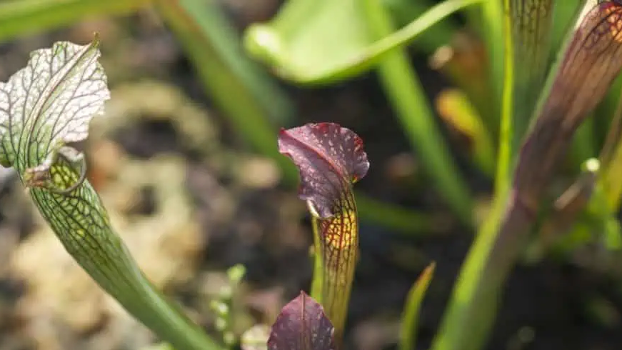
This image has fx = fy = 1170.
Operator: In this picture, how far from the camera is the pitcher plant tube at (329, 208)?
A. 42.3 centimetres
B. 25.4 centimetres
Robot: A
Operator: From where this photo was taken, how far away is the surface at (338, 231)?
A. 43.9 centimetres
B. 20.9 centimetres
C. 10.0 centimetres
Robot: A
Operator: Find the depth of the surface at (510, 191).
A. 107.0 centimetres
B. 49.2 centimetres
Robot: B
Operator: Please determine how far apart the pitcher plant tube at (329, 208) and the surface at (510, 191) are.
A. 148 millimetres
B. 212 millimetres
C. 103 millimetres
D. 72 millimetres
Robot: C
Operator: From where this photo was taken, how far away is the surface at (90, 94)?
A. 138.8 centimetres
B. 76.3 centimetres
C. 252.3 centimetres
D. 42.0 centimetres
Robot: D
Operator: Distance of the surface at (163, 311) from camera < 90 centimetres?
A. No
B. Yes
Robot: B
